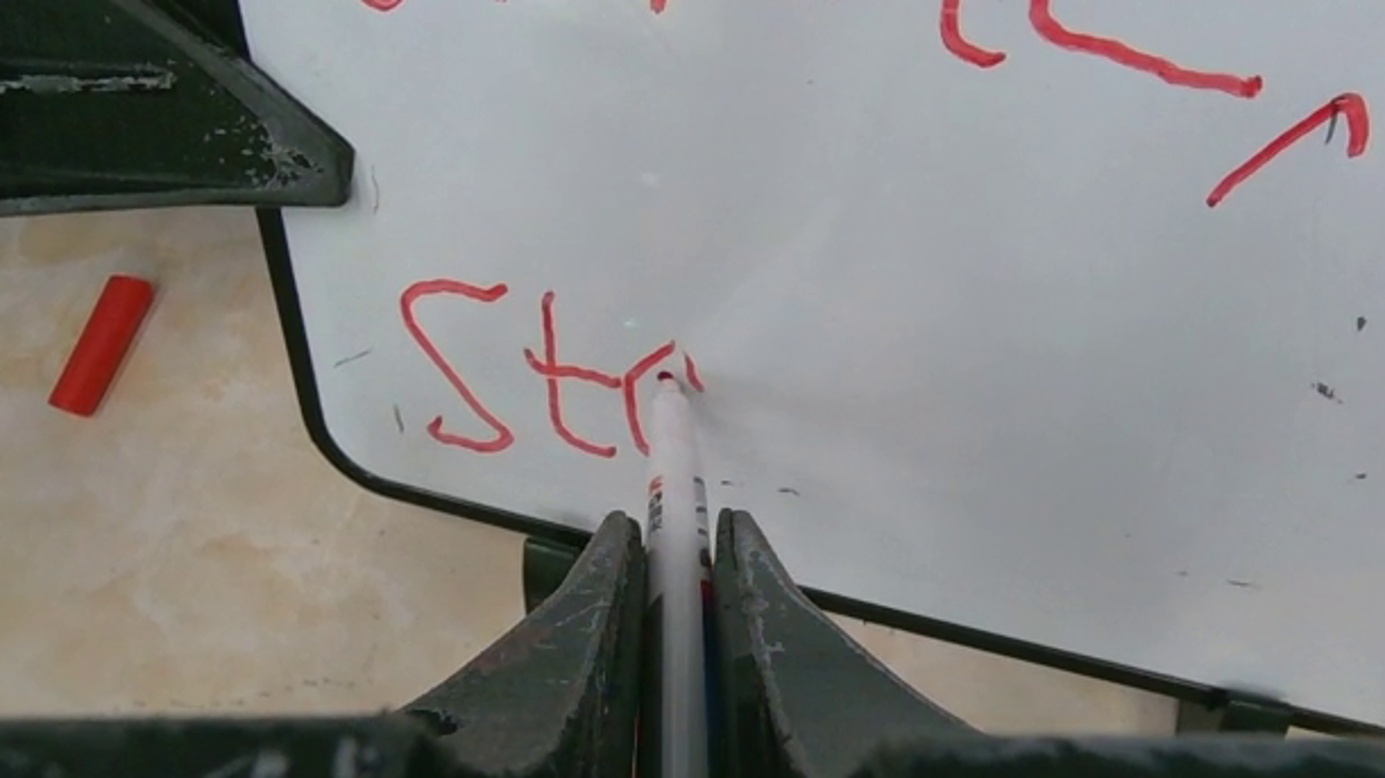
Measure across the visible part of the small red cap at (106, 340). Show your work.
True size ≈ 4.3 cm
Edges: (70, 413), (138, 277)
Apparent size = √((138 − 70)² + (413 − 277)²) = 152 px
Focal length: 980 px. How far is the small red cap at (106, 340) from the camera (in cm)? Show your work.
Depth = focal length × true size ÷ apparent size = 980 × 4.3 ÷ 152 = 27.7 cm
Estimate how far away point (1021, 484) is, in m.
0.195
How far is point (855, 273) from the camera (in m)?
0.179
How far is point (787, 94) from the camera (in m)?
0.164
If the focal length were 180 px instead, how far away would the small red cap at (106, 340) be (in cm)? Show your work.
Depth = focal length × true size ÷ apparent size = 180 × 4.3 ÷ 152 = 5.1 cm
